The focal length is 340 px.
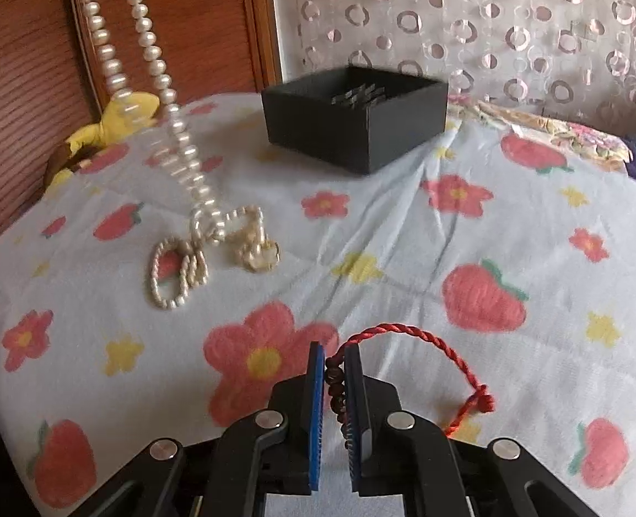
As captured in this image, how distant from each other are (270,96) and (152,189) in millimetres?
137

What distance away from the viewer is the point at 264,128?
35.6 cm

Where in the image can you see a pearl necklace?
[147, 38]

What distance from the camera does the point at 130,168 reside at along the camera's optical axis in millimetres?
331

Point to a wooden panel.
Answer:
(5, 80)

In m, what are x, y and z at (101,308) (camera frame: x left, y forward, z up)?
(0.139, 0.183, -0.030)

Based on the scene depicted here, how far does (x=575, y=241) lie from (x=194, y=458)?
0.249 m

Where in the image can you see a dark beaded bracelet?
[336, 394]

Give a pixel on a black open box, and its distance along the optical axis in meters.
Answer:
(358, 118), 0.225 meters

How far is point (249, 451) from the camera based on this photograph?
0.212 ft

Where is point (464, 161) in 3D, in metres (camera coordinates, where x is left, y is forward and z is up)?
(-0.129, 0.271, 0.087)

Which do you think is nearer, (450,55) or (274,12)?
(450,55)

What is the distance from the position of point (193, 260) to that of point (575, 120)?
2175 millimetres

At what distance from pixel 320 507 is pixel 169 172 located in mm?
307

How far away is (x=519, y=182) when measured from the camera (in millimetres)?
242

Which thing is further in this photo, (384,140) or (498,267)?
(384,140)

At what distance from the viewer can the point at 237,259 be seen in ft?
0.665

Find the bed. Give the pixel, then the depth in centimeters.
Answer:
(391, 251), 19.6 centimeters

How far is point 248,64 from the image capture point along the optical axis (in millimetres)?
1190

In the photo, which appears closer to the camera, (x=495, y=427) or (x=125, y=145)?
(x=495, y=427)

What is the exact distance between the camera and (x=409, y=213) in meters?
0.221

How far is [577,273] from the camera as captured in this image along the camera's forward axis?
0.549ft
